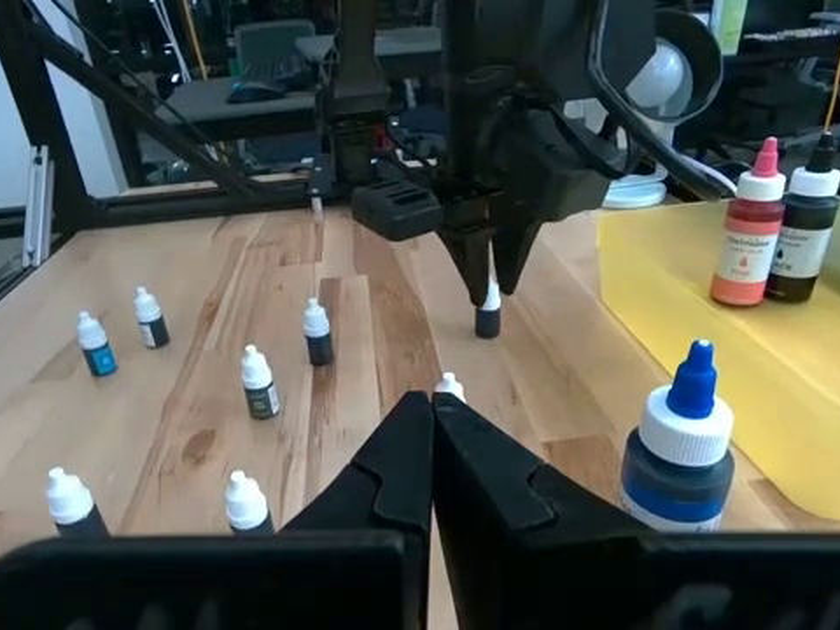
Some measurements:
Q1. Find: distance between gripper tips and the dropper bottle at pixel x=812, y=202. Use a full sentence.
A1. The straight-line distance between the gripper tips and the dropper bottle at pixel x=812, y=202 is 40.9 cm.

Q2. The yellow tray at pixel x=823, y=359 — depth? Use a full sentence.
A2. The yellow tray at pixel x=823, y=359 has a depth from the camera of 35.8 cm.

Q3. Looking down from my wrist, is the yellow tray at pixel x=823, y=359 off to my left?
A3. No.

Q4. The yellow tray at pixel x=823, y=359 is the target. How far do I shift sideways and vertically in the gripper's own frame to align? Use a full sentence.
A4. To center the yellow tray at pixel x=823, y=359 on the tool axis, the gripper moves 27.5 cm right and 9.5 cm down.

